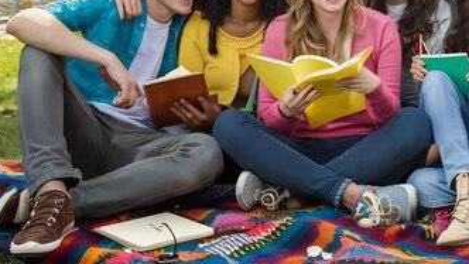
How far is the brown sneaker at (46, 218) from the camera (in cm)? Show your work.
Opposite edges: (64, 191), (30, 256)
Physical size across the view ≈ 24.8 cm
Apparent size = √((64 − 30)² + (256 − 191)²) = 73 px
Focal length ≈ 1050 px
Distance = focal length × physical size / apparent size = 1050 × 24.8 / 73 = 356.7 cm
